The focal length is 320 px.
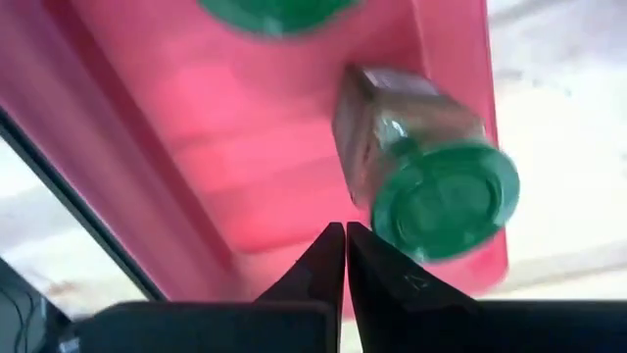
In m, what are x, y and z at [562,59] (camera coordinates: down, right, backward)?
(-0.067, 0.137, -0.175)

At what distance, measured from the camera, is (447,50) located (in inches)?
6.84

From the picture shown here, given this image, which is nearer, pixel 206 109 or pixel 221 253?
pixel 206 109

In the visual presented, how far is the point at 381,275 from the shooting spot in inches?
2.70

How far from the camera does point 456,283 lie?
17.4 cm

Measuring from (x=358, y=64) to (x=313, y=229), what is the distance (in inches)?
4.79

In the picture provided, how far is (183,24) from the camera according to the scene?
0.554 feet

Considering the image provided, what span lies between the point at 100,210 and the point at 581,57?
26.9cm

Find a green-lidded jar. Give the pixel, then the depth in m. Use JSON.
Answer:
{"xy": [430, 181], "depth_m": 0.099}

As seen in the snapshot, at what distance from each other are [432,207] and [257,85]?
127 mm

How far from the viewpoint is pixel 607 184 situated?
0.213 meters

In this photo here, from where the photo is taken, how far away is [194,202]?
0.732 feet

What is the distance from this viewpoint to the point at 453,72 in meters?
0.179

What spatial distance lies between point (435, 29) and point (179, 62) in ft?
0.466

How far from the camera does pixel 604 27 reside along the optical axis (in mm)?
166

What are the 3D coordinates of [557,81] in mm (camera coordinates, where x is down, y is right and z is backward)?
(-56, 139, -181)

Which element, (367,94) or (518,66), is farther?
(518,66)

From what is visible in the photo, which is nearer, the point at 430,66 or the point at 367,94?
the point at 367,94
